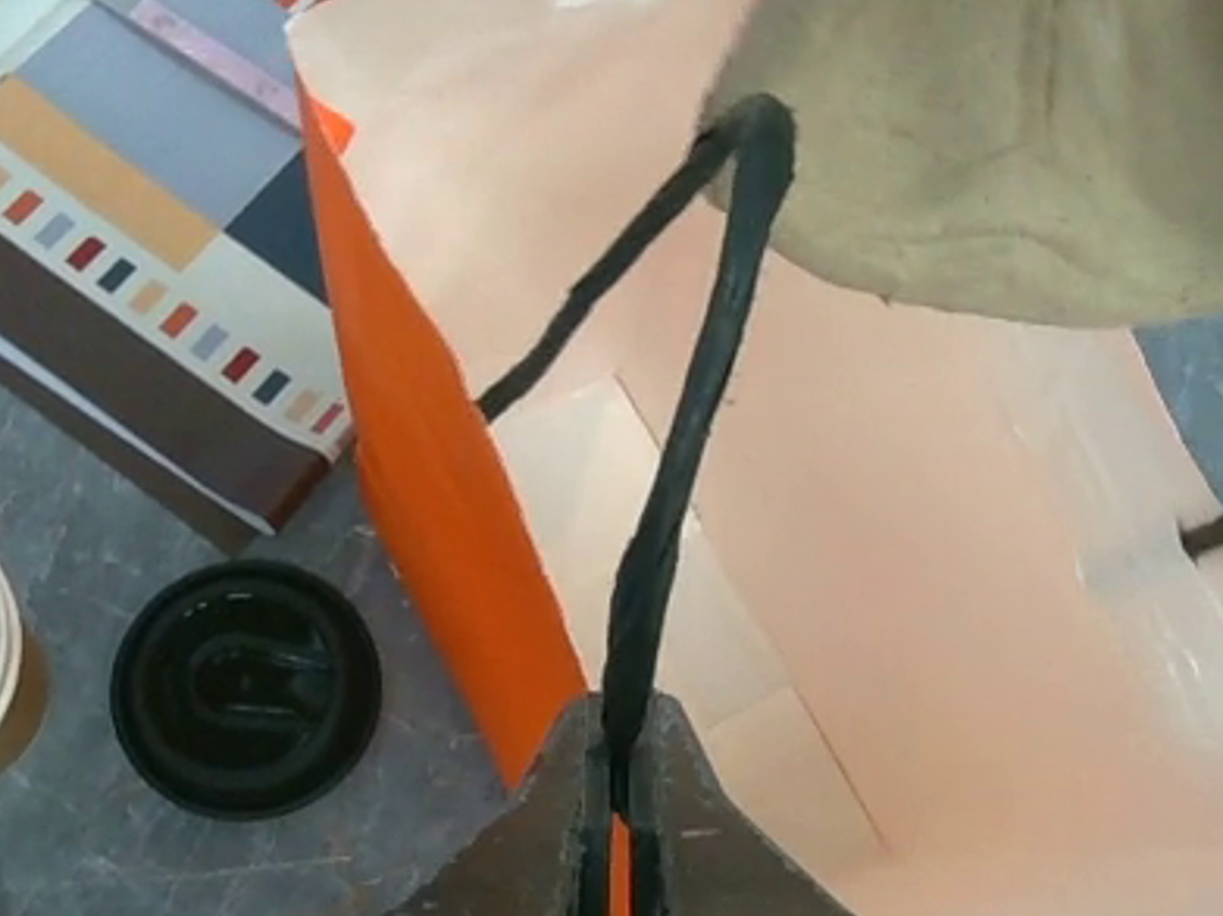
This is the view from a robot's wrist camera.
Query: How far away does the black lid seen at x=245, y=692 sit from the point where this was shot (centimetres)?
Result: 40.9
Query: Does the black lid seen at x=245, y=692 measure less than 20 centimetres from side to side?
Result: Yes.
